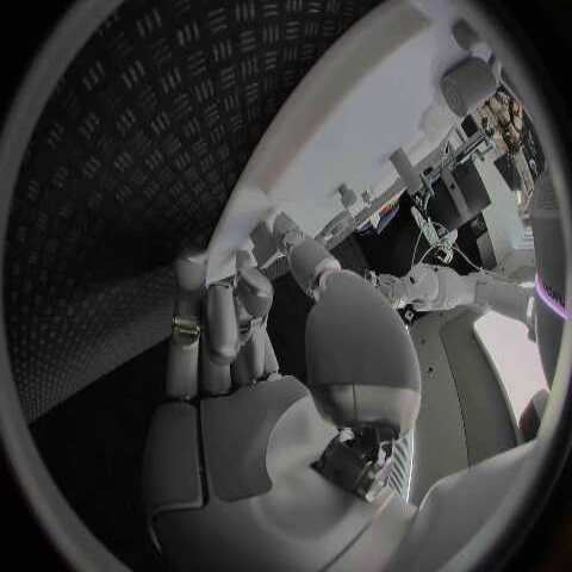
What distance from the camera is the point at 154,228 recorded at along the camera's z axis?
6.8 centimetres

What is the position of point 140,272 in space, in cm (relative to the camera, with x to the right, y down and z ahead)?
(-9.3, -0.7, 8.2)

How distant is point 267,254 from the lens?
0.12 meters

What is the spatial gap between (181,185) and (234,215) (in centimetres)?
3.6

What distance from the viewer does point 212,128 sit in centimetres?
4.9

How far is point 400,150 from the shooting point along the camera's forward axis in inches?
4.22

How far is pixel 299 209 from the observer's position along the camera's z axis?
0.14 meters

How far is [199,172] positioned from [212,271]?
0.286 feet

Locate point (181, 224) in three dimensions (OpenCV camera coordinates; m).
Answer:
(-0.058, -0.029, 0.081)

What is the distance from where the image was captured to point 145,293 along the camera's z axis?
10.3 cm

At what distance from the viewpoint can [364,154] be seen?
3.58 inches

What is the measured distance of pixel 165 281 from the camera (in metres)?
0.11

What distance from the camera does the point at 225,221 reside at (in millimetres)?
94

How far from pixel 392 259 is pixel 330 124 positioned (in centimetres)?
307.0

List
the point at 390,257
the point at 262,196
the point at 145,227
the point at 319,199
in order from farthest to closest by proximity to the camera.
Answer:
the point at 390,257 > the point at 319,199 > the point at 262,196 > the point at 145,227

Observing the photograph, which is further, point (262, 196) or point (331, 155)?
point (262, 196)

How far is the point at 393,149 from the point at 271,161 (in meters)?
0.13

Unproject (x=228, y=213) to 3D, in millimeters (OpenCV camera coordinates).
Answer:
(-32, -35, 91)

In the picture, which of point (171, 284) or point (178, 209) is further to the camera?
point (171, 284)

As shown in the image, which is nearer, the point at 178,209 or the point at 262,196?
the point at 178,209

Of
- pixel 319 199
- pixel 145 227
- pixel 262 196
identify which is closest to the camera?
pixel 145 227
